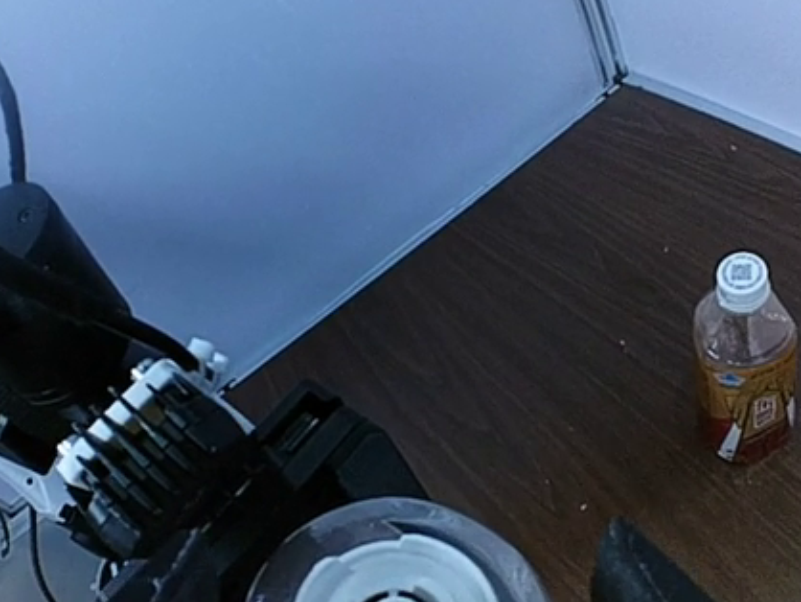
To blur out the bottle at <744, 328> for privacy, which half of the image should I blur, left or right?
Right.

Sideways bump of the bottle at <744, 328> with the gripper: leading edge is left or right, camera view?
Right.

